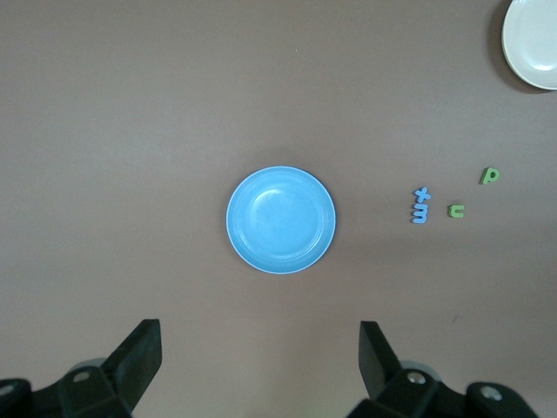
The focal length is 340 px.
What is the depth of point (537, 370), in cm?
68.5
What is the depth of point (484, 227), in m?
0.645
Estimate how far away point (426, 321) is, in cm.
67.0
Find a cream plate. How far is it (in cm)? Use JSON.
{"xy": [533, 39], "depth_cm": 58.5}
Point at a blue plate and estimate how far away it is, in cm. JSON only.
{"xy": [280, 219], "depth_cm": 63.6}
